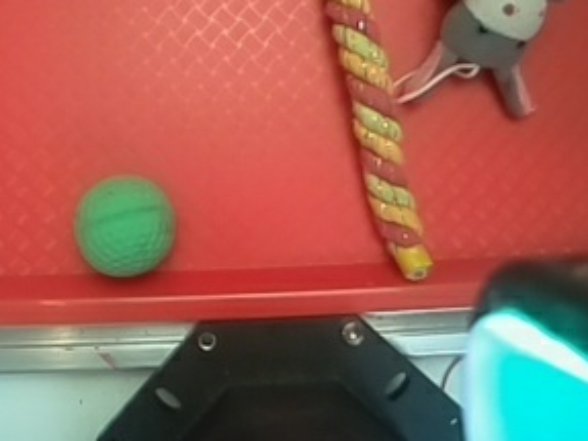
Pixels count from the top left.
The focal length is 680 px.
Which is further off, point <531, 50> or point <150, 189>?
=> That would be point <531, 50>.
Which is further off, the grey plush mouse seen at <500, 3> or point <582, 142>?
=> That would be point <582, 142>.
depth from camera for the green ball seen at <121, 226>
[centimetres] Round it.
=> Close to 24 cm.
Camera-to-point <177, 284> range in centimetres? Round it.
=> The depth is 27 cm.
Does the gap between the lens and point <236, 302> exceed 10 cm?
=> yes
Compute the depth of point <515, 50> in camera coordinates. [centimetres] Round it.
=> 27 cm from the camera.
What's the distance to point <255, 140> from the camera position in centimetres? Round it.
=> About 28 cm.
